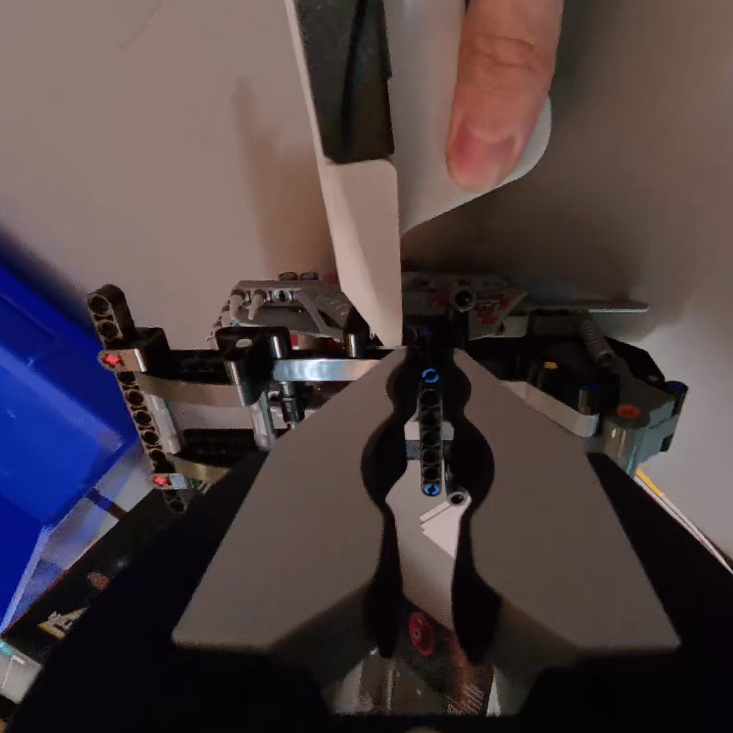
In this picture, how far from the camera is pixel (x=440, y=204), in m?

0.133 meters

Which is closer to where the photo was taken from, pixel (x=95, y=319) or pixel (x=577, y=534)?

Pixel (x=577, y=534)

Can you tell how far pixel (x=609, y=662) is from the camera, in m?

0.056 meters

